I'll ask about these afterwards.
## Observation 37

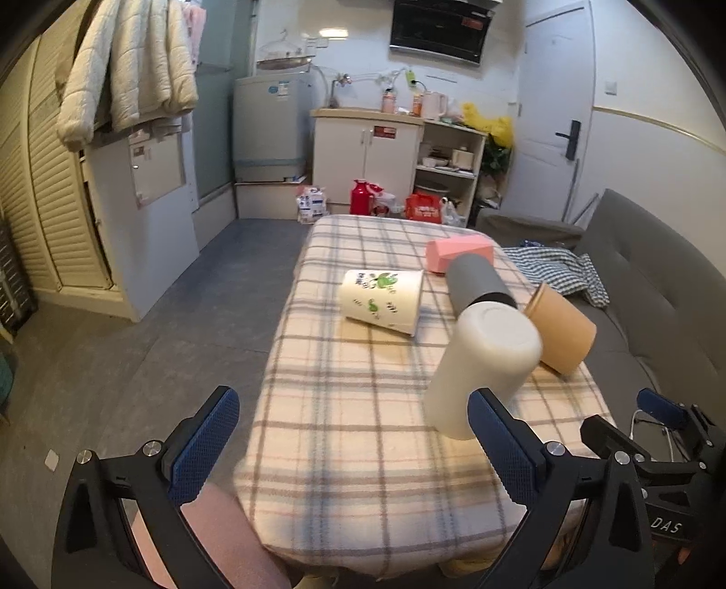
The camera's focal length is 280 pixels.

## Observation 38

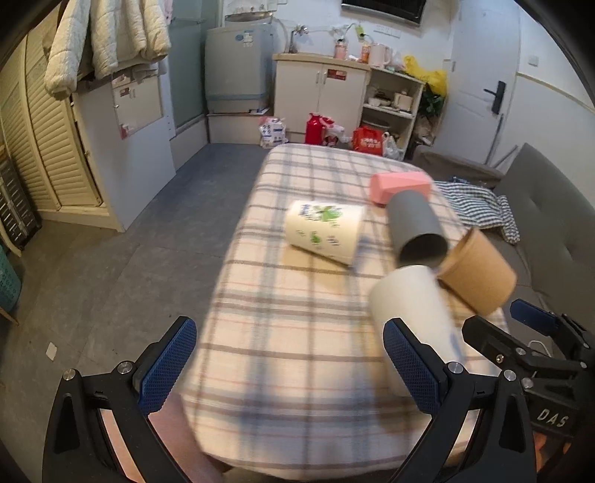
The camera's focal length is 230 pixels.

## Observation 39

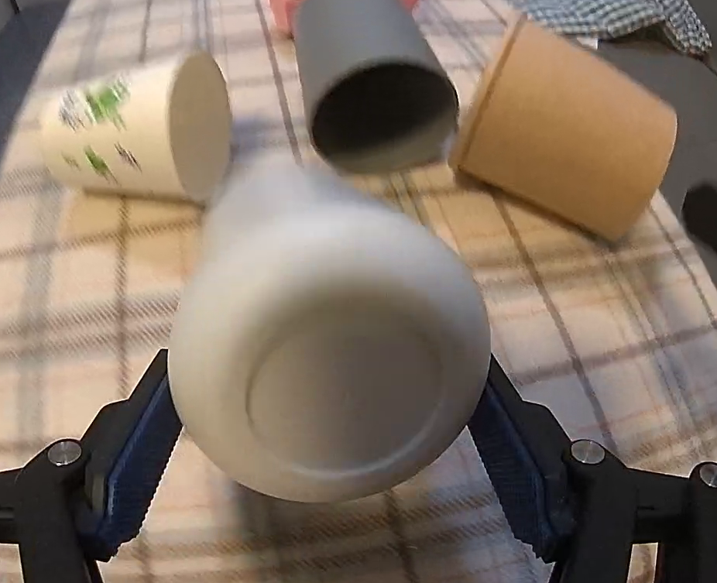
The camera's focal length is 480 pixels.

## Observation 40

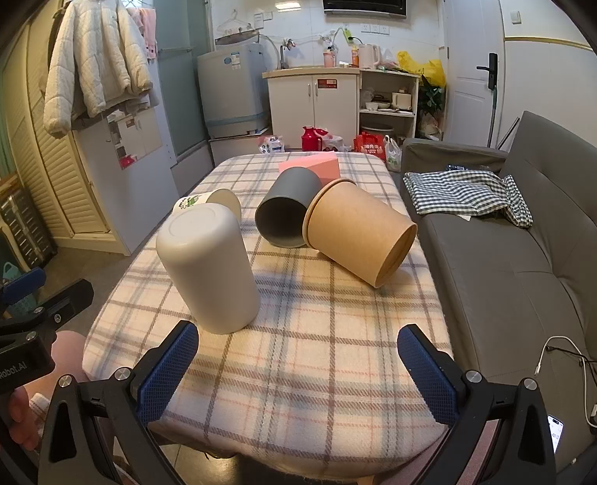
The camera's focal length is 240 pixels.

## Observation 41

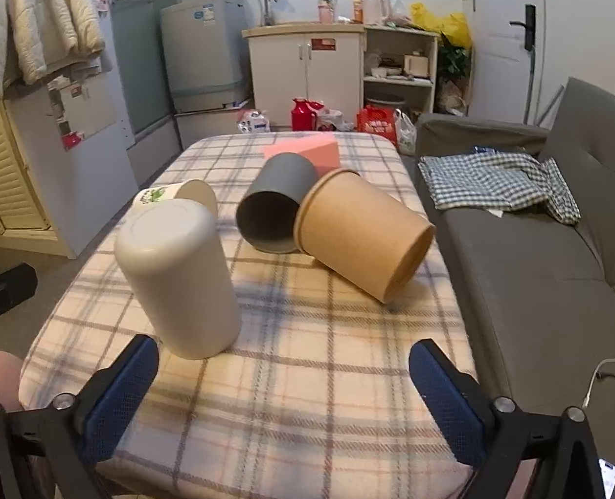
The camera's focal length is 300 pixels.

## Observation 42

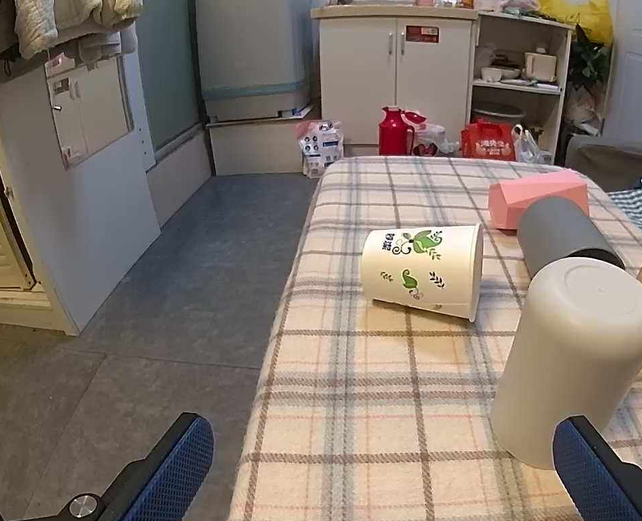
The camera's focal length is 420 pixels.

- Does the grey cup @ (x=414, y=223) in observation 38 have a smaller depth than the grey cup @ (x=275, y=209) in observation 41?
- Yep.
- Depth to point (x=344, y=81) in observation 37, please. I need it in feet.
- 5.2 ft.
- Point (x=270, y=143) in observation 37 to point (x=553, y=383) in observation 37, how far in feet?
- 6.4 ft.
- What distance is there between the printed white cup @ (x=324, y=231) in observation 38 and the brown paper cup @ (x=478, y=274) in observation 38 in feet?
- 0.6 ft.
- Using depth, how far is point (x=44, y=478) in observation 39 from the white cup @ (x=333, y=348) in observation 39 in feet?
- 0.2 ft.
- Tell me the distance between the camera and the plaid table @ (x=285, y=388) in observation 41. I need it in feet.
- 0.6 ft.
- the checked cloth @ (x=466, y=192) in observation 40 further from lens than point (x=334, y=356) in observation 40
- Yep.
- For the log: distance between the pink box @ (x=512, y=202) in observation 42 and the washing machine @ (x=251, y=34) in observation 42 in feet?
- 5.7 ft.
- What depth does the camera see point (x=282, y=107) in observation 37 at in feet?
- 4.6 ft.
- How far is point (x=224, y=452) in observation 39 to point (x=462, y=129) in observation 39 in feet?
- 0.5 ft.
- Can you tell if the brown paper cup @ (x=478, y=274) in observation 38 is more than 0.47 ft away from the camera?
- Yep.
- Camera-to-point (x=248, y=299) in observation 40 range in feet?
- 0.7 ft.
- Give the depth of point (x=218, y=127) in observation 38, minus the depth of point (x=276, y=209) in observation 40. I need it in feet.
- 4.6 ft.
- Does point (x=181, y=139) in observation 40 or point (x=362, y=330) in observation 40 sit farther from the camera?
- Point (x=181, y=139) in observation 40.
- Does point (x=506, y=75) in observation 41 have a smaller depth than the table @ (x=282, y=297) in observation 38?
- Nope.
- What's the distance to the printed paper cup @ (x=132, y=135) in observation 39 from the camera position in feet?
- 0.6 ft.
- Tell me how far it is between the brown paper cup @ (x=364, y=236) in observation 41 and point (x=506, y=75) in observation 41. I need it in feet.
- 5.7 ft.
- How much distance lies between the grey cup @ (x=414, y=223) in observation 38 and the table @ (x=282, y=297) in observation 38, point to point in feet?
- 0.6 ft.
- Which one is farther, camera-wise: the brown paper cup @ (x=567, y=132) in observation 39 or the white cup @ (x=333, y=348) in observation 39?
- The brown paper cup.
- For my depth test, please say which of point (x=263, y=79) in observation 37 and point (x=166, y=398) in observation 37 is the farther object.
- Point (x=263, y=79) in observation 37.
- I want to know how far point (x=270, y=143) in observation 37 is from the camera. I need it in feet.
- 5.2 ft.
